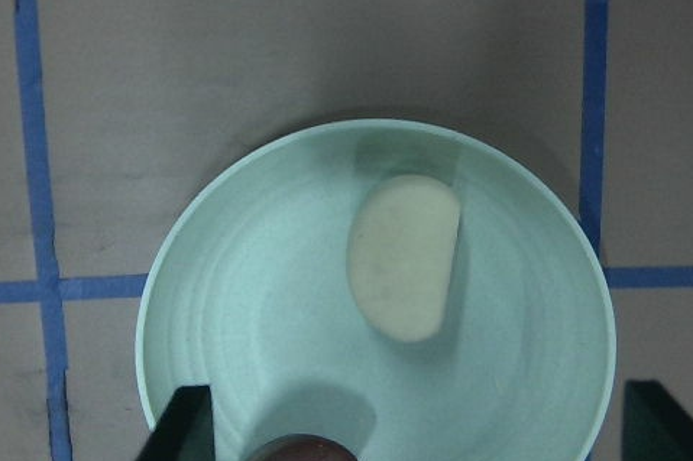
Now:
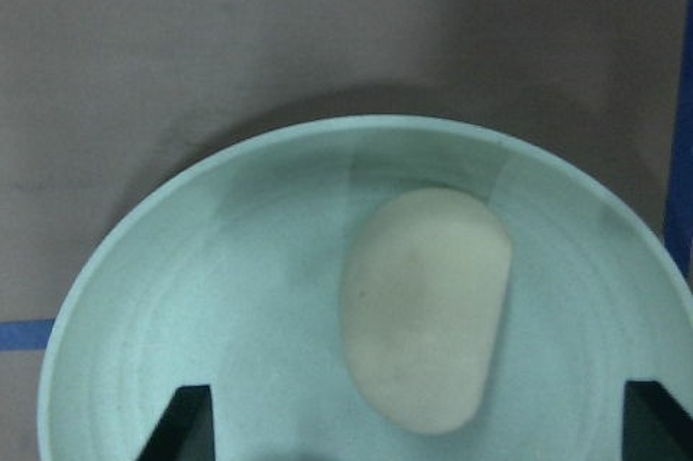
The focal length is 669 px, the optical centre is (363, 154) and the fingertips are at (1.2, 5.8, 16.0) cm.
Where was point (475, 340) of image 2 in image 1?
[437, 270]
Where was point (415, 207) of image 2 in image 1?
[398, 184]
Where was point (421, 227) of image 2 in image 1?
[401, 195]
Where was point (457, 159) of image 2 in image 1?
[427, 153]
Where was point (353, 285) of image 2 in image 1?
[357, 236]
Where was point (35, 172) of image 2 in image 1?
[138, 166]
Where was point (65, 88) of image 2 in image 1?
[162, 108]
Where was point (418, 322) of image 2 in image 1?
[398, 256]
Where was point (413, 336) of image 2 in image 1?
[394, 265]
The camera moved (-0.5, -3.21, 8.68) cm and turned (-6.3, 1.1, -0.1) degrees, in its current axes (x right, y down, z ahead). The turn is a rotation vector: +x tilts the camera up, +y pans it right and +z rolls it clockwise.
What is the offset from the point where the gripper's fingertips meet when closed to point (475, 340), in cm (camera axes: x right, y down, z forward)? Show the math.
In image 1: (437, 270)
Lens distortion: small
With the camera's turn undone = (437, 270) rotated by (6.3, -1.1, 0.1) degrees = (423, 195)
Disparity in y = 195 - 340 = -145 px
Pixels from centre = 195 - 154 = 41 px
Depth = (focal length * move down - pixels from centre * move ahead) / disparity = (669 * (-3.21) - 41 * 8.68) / (-145) = (-2147.49 - 355.88) / (-145) = -2503.37 / (-145) = 17.3 cm
Right of the camera = (x - centre x) * depth / focal length = (475 - 363) * 17.3 / 669 = 2.9 cm
Down from the camera = (y - centre y) * depth / focal length = (340 - 154) * 17.3 / 669 = 4.8 cm
Offset = (right, down, depth) - fingertips = (2.9, 4.8, 17.3) - (1.2, 5.8, 16.0) = (1.7, -1.0, 1.3) cm
Between the fingers? maybe
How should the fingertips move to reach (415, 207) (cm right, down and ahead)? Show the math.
In image 1: (398, 184)
Lens distortion: small
With the camera's turn undone = (398, 184) rotated by (6.3, -1.1, 0.1) degrees = (385, 110)
Disparity in y = 110 - 207 = -97 px
Pixels from centre = 110 - 154 = -44 px
Depth = (focal length * move down - pixels from centre * move ahead) / disparity = (669 * (-3.21) - (-44) * 8.68) / (-97) = (-2147.49 - (-381.92)) / (-97) = -1765.57 / (-97) = 18.2 cm
Right of the camera = (x - centre x) * depth / focal length = (415 - 363) * 18.2 / 669 = 1.4 cm
Down from the camera = (y - centre y) * depth / focal length = (207 - 154) * 18.2 / 669 = 1.4 cm
Offset = (right, down, depth) - fingertips = (1.4, 1.4, 18.2) - (1.2, 5.8, 16.0) = (0.2, -4.4, 2.2) cm
Between the fingers? no
